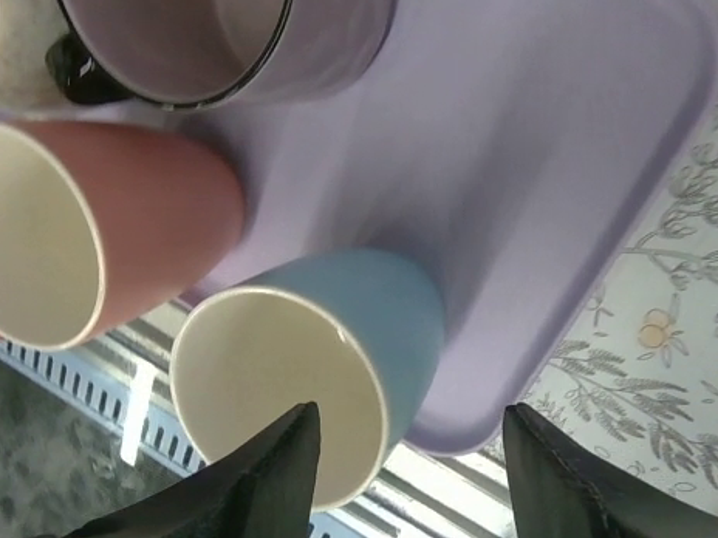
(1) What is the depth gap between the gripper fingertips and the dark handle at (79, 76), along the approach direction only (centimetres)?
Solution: Approx. 13.1 centimetres
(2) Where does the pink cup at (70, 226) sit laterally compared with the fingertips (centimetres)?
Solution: Left 15.0 centimetres
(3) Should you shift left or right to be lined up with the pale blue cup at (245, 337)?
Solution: Left
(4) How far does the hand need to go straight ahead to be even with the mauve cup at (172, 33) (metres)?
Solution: Approx. 0.152 metres
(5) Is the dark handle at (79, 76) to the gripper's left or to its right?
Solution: Left
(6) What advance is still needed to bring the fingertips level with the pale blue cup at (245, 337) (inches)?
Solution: Approx. 2.3 inches
